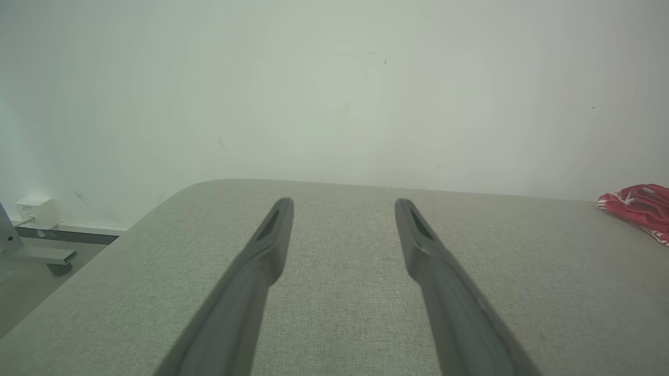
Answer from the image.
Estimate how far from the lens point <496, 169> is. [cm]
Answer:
69.9 cm
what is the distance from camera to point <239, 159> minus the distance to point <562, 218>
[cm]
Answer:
23.9 cm
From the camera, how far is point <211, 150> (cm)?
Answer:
67.2 cm
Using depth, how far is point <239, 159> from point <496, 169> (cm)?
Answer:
71.2 cm
